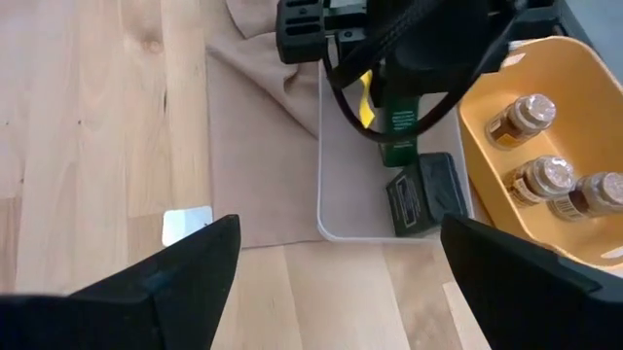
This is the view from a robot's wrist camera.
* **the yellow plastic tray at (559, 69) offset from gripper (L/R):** Right by 9.7in
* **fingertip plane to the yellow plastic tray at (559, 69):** 9.8in
